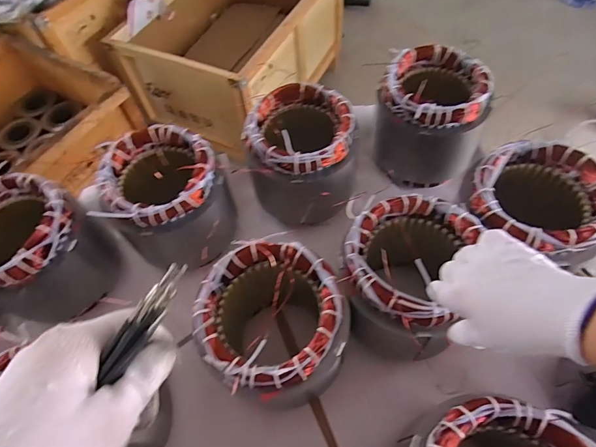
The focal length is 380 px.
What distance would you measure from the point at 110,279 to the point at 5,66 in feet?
4.450

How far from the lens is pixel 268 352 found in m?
0.494

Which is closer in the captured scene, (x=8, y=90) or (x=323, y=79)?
(x=8, y=90)

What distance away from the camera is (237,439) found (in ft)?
1.487

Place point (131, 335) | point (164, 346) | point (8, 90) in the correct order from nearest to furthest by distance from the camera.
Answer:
point (131, 335), point (164, 346), point (8, 90)

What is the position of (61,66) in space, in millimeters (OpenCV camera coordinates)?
(-764, -509, 1223)

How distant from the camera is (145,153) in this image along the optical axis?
20.12 inches

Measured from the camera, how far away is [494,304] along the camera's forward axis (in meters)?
0.273

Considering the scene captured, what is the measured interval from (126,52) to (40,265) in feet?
4.374

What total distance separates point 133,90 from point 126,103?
49.6 centimetres

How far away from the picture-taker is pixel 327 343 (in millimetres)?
346

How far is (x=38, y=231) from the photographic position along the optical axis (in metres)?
0.416

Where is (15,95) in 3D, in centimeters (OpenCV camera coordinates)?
(-107.5, -48.8, 143.9)

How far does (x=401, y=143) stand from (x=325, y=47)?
164.2 cm

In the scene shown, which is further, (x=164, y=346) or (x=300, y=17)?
(x=300, y=17)

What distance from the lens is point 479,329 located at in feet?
0.960

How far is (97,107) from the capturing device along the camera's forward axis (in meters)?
1.105

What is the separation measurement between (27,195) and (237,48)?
1817 millimetres

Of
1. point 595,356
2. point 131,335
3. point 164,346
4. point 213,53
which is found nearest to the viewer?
point 131,335

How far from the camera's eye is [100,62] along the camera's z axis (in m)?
1.659

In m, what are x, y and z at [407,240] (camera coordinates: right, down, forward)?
(0.125, 0.019, 0.438)

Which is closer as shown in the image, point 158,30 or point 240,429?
point 240,429

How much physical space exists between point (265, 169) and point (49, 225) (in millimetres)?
256
